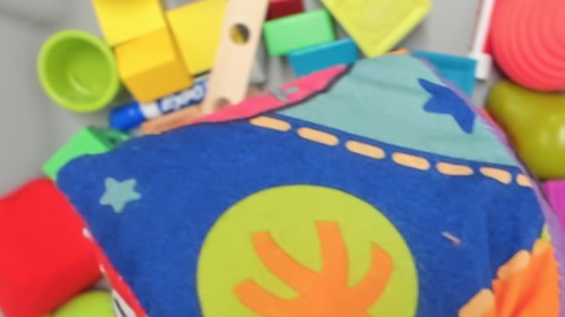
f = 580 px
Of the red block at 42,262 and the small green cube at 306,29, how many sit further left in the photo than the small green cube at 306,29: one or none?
one
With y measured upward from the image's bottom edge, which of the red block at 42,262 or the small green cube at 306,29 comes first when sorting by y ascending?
the red block
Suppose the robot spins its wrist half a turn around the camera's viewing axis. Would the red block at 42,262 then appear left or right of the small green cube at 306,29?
right
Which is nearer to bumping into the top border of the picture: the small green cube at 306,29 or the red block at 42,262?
the small green cube
